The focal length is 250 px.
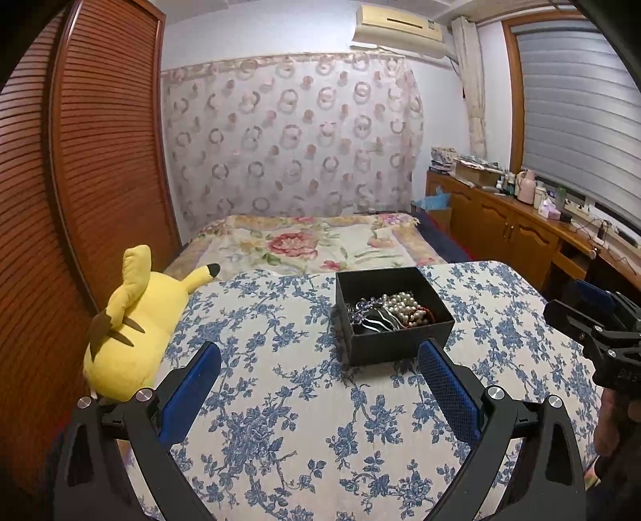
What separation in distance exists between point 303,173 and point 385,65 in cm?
130.2

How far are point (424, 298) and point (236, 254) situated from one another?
3.168 ft

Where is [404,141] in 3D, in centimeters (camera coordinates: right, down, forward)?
(76.5, -119.5, 192.6)

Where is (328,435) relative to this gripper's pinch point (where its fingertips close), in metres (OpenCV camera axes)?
(0.008, 0.126, 0.076)

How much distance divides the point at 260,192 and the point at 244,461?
2138mm

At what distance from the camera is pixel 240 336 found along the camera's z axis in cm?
32.6

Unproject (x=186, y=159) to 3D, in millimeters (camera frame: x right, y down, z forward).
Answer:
(-1190, -1010, 1790)

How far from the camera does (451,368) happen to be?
3.11 inches

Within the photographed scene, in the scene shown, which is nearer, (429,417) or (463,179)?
(429,417)

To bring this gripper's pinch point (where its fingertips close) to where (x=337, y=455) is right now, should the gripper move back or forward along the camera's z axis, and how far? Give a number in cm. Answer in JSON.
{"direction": "forward", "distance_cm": 5.7}

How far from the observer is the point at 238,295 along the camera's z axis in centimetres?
40.8

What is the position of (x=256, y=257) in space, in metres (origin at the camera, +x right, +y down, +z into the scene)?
(-0.296, -0.073, 1.113)

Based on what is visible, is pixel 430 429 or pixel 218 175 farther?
pixel 218 175

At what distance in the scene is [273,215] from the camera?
2186 mm

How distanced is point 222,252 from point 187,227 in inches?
52.81

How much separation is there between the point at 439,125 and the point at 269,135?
63.67 inches

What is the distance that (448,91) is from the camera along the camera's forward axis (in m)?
1.665

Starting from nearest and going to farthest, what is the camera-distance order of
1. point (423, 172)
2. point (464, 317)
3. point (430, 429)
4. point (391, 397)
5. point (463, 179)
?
point (430, 429) → point (391, 397) → point (464, 317) → point (463, 179) → point (423, 172)

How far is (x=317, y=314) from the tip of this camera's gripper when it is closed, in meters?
0.234

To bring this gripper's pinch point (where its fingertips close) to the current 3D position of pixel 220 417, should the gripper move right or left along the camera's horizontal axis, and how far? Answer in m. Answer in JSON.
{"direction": "left", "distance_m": 0.108}

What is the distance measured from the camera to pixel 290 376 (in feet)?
0.886

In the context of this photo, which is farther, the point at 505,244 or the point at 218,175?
the point at 218,175

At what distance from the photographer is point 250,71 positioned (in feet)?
4.913

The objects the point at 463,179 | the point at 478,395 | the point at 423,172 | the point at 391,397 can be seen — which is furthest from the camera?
the point at 423,172

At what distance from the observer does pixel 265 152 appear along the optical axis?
74.44 inches

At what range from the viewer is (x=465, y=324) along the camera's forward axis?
32.6 cm

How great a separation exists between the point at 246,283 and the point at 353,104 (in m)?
2.017
